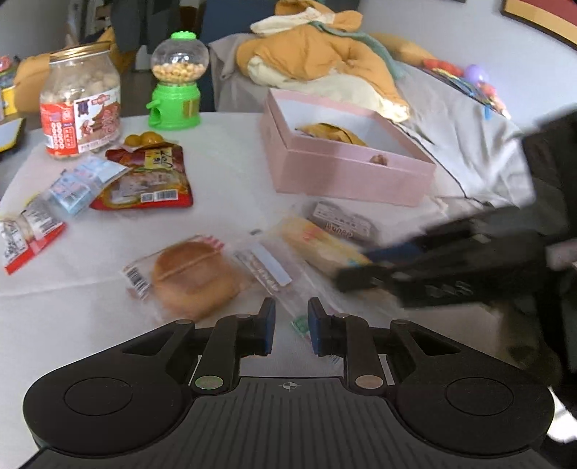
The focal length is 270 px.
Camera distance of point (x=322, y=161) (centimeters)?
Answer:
27 cm
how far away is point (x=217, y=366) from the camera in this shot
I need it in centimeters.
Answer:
7 cm
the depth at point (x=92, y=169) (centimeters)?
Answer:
21 cm
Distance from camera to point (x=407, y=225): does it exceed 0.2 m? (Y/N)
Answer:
Y
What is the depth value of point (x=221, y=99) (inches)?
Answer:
50 in
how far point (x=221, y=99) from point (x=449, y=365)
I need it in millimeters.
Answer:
1485 mm
